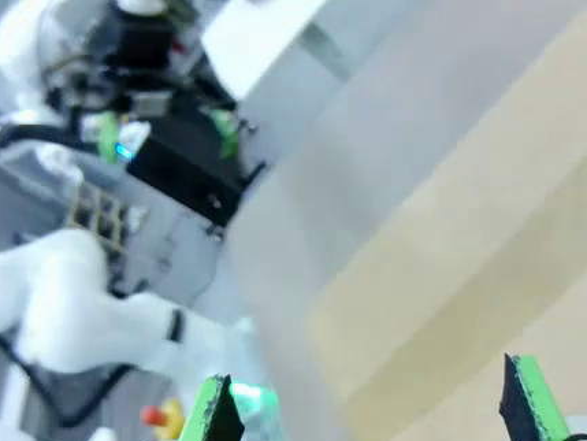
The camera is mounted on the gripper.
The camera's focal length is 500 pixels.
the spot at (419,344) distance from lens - 29.4 centimetres
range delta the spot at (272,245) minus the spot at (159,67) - 28.4 centimetres
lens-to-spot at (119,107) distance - 40.2 centimetres
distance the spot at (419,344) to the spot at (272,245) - 42.7 centimetres
